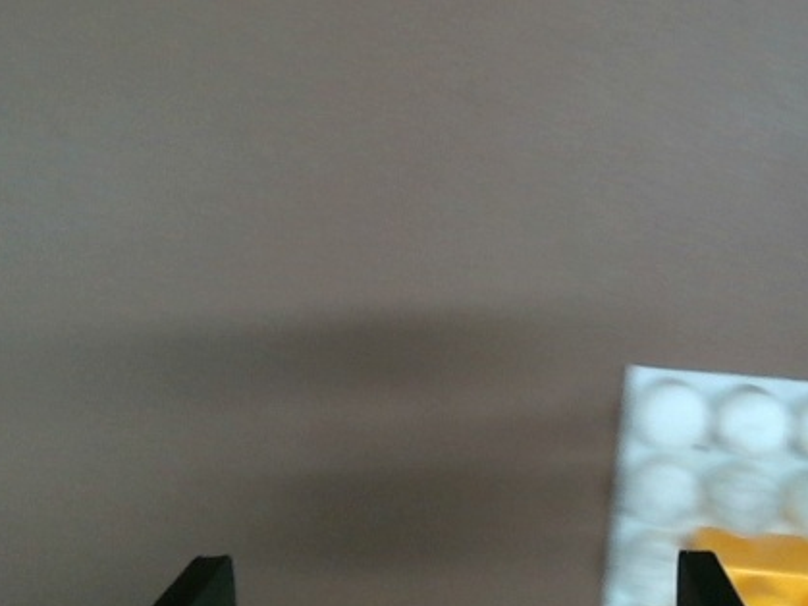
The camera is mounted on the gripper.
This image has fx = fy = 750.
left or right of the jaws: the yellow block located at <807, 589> right
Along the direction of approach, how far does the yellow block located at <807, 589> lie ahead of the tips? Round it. 10 cm
